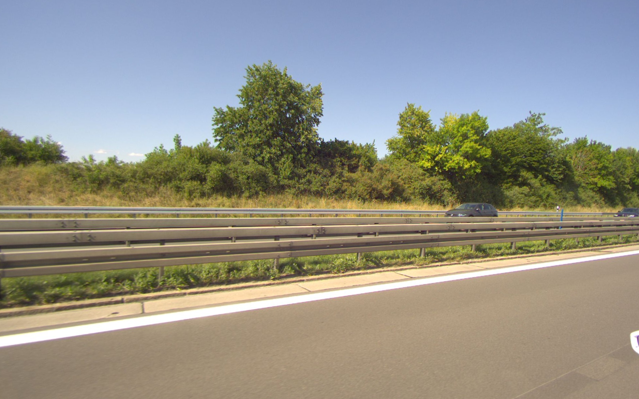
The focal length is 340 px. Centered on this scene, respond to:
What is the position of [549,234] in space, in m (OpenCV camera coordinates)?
(7.53, 1.12, 10.97)

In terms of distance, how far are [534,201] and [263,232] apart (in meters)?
47.8

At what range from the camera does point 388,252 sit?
8.09 meters

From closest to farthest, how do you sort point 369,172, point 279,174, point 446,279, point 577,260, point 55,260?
point 55,260 → point 446,279 → point 577,260 → point 279,174 → point 369,172

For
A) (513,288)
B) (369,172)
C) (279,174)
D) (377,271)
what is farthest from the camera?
(369,172)

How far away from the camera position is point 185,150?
24.8m

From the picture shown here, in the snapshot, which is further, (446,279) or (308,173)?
(308,173)

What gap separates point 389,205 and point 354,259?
23.6m

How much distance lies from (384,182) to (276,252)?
1031 inches

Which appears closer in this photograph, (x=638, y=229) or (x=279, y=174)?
(x=638, y=229)

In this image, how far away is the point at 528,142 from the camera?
149 ft

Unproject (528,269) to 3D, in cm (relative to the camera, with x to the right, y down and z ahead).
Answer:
(467, 151, 748)

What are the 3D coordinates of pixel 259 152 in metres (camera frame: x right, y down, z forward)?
(-4.90, -3.74, 27.55)

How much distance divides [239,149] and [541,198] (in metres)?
40.3

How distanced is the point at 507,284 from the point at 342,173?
24.7 metres

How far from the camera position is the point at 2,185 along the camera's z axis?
18.6m

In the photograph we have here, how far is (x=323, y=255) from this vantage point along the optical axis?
7399mm

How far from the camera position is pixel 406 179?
114 feet

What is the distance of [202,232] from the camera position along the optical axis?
5.66 m

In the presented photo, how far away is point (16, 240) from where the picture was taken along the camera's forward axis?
4.51 meters

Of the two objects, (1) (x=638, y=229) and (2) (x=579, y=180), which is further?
(2) (x=579, y=180)

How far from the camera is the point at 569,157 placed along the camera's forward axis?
56421 mm

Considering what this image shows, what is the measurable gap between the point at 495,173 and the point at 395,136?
14.0 m
